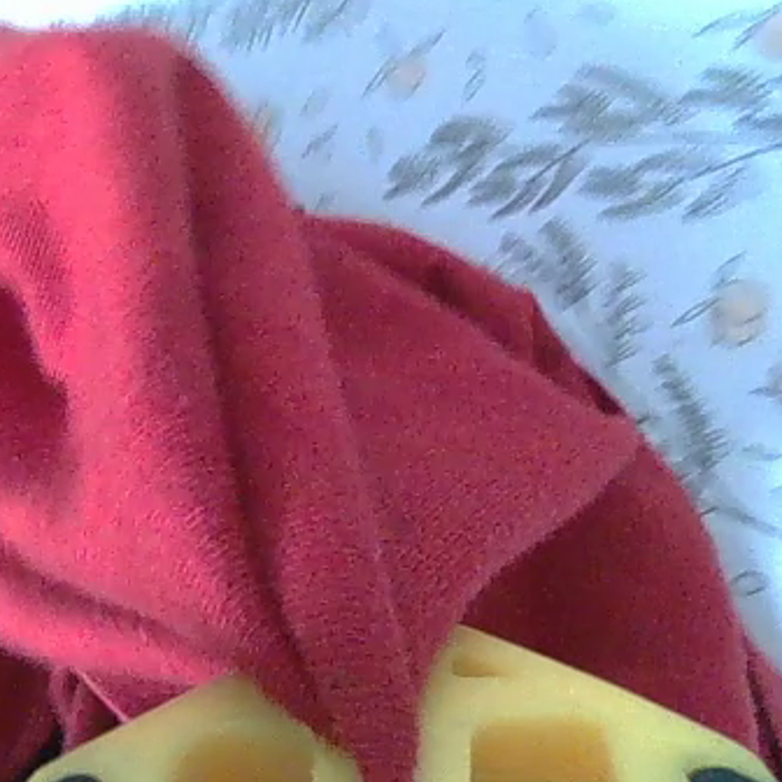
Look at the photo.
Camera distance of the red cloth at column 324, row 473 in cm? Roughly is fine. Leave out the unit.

8

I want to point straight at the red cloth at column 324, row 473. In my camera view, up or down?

up

